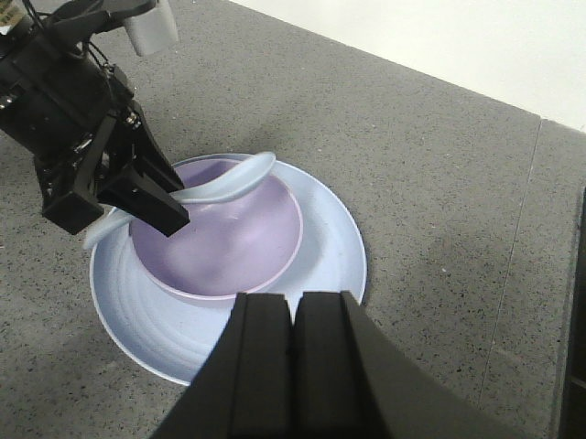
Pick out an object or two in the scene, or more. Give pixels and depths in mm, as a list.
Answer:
- bowl (229, 238): 406 mm
- plate (320, 247): 412 mm
- table (412, 165): 508 mm

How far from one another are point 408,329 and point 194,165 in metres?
0.23

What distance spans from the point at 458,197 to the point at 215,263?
0.27 m

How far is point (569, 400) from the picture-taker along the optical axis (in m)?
0.36

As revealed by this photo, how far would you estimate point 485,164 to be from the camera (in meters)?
0.52

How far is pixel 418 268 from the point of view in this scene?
0.42 m

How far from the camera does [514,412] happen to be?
351 mm

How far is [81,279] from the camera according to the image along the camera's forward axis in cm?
38.0

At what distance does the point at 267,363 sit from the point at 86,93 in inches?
9.16

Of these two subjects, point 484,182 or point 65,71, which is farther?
point 484,182

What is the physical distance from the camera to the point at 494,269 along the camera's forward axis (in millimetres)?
433

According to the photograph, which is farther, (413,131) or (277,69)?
(277,69)

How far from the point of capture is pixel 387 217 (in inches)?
17.94

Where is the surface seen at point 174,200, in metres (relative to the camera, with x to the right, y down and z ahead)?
(-0.081, -0.003, 0.310)

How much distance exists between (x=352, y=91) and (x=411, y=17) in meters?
0.12

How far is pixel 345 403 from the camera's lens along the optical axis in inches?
3.11

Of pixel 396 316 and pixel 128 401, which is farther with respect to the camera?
pixel 396 316

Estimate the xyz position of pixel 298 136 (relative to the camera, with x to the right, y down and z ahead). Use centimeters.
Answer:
(0.5, -7.7, 51.7)
